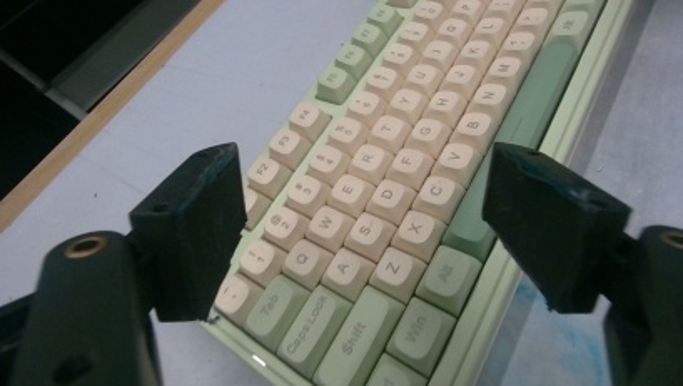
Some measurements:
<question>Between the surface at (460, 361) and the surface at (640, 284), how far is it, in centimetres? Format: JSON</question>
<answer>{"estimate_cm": 7.5}</answer>
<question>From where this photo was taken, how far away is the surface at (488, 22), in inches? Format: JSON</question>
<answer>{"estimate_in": 7.7}</answer>
